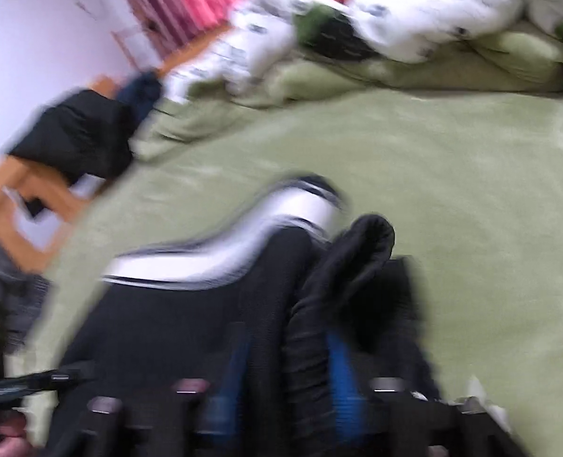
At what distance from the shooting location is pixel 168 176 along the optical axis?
0.660 m

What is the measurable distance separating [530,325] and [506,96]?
1.362 ft

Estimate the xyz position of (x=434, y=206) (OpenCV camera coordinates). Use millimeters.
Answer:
(151, -25, 259)

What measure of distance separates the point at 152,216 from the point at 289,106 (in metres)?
0.378

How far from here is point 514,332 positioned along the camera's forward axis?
0.469ft

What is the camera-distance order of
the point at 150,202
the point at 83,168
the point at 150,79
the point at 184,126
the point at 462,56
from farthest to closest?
1. the point at 150,79
2. the point at 83,168
3. the point at 184,126
4. the point at 150,202
5. the point at 462,56

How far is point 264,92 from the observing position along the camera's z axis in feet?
2.045

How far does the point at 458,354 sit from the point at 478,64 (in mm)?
488

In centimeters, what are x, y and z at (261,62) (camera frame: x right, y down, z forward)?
(-4.7, -37.6, 57.8)

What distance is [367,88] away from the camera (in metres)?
0.532

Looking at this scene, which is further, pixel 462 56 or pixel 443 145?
pixel 462 56

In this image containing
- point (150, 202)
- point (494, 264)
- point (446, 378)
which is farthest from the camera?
point (150, 202)

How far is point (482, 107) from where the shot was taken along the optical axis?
347mm

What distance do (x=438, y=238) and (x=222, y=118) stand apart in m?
0.607

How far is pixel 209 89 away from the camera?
2.208 ft

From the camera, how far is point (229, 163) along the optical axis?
0.538 meters

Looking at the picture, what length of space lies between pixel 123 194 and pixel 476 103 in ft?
2.881

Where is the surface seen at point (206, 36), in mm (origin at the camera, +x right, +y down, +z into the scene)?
(-254, -659, 812)

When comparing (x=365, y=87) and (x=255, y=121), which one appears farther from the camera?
(x=255, y=121)

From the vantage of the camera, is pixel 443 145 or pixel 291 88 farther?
pixel 291 88

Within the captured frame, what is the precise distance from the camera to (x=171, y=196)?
0.561 metres

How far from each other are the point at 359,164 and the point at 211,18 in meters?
2.271

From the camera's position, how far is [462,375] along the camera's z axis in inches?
5.67
